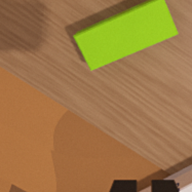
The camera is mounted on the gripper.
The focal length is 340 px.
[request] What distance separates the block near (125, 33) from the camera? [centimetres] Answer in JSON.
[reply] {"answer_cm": 20}
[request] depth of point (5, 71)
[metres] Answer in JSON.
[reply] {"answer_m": 0.24}
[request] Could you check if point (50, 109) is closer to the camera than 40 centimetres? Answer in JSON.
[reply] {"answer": true}
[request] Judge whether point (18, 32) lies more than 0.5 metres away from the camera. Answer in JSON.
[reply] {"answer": false}
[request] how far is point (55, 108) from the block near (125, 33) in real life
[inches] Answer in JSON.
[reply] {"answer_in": 3}
